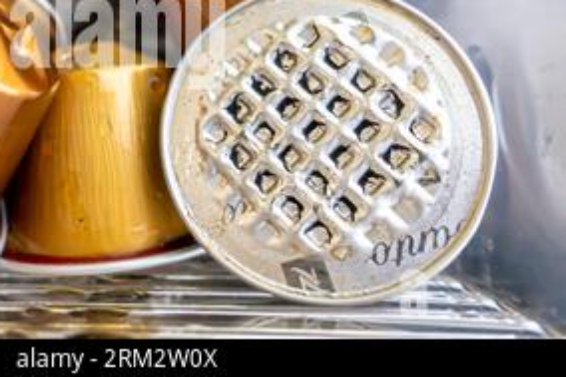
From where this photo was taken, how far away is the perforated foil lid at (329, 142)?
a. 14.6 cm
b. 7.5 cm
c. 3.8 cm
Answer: a
